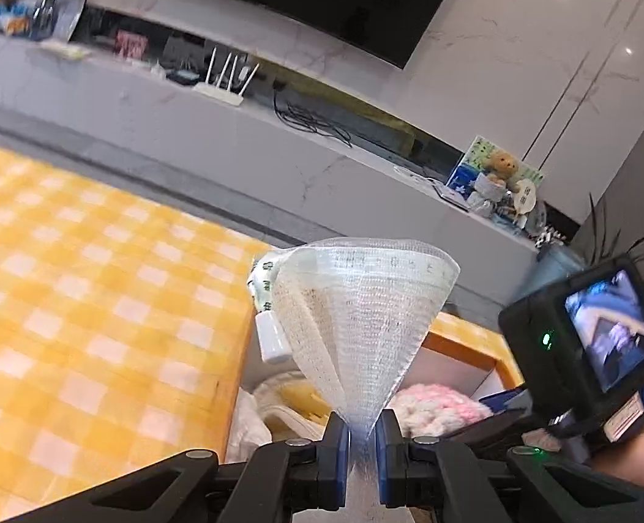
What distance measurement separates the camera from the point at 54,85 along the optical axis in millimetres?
1564

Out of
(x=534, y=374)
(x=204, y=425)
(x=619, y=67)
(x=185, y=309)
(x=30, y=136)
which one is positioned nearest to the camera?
(x=534, y=374)

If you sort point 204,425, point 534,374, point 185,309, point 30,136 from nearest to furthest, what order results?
point 534,374
point 204,425
point 185,309
point 30,136

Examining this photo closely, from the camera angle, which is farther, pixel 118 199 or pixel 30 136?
pixel 30 136

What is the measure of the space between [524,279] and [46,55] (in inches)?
90.09

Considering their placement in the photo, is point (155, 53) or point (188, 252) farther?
point (155, 53)

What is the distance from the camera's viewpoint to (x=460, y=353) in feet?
1.16

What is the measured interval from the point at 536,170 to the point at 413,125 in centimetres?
62.1

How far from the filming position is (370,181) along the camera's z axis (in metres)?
1.75

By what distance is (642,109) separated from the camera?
175.9 cm

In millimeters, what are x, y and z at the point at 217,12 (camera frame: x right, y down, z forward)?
(-454, -1048, 1680)

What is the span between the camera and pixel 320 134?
1.81 meters

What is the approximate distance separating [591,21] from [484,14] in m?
0.53

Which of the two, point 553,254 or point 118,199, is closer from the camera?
point 118,199

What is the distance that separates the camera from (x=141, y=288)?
417mm

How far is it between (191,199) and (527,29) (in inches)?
60.86

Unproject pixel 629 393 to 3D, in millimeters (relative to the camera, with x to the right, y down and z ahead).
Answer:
(140, 58, 169)

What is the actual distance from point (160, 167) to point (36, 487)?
1622 millimetres

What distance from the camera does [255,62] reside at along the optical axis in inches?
69.70

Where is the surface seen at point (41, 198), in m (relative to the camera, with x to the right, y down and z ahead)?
(-0.330, -0.082, 0.462)

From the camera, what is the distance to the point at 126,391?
31.0 cm

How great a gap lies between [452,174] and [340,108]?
57.4cm

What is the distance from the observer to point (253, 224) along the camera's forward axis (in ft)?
5.27
